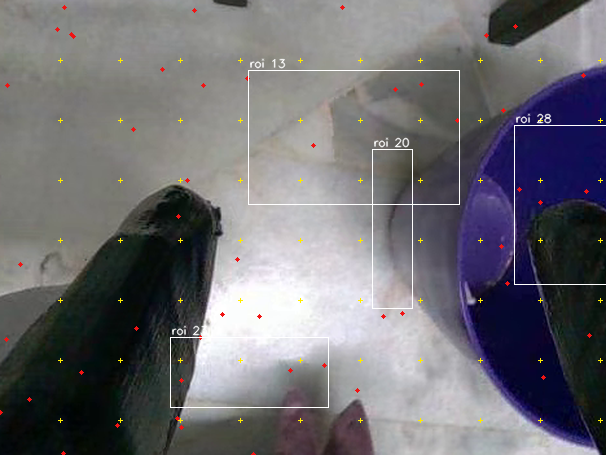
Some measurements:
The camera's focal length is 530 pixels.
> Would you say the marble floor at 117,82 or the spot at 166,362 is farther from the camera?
marble floor at 117,82
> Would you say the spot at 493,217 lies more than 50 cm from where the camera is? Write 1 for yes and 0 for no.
1
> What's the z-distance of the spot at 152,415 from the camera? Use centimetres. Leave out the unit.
7.0
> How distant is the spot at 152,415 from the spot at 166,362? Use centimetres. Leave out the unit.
0.7
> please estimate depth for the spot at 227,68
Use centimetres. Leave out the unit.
60.2
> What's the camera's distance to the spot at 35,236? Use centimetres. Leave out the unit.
57.7
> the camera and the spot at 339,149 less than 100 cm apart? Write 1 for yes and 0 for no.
1
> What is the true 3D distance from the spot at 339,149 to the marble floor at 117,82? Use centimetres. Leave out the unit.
26.1
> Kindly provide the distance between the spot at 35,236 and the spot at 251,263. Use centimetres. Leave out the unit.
22.9
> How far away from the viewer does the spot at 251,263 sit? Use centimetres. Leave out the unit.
61.6
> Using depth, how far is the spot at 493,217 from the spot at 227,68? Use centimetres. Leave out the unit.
35.9
